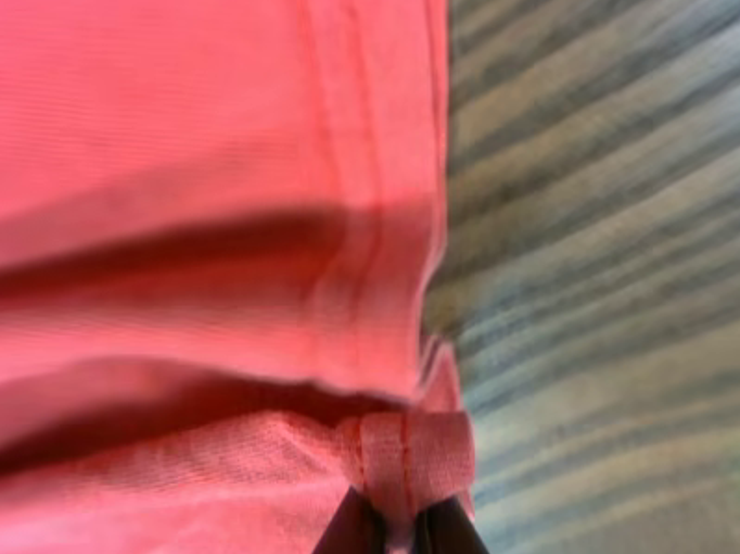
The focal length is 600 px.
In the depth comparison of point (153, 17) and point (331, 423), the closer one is point (153, 17).
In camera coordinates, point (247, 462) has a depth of 111mm.
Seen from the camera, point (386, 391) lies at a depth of 101mm.
